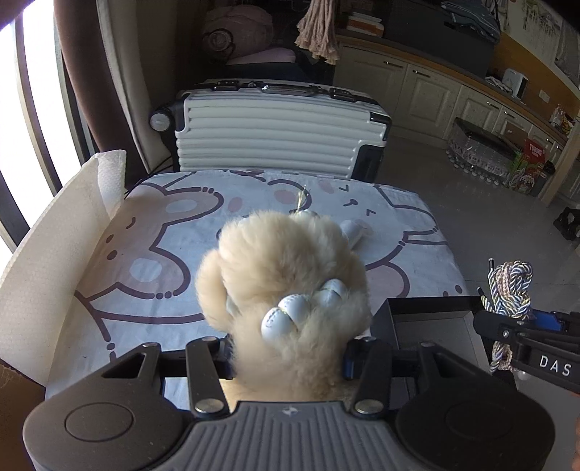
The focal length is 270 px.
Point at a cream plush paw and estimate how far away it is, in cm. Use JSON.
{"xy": [279, 275], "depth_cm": 11.0}
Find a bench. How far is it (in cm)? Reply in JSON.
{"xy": [145, 254], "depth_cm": 43.1}
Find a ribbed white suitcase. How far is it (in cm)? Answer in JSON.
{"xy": [272, 134], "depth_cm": 53.8}
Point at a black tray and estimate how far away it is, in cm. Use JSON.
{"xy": [431, 326], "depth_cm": 38.4}
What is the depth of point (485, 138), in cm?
103.4
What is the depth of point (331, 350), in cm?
10.0
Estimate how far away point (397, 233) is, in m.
0.523
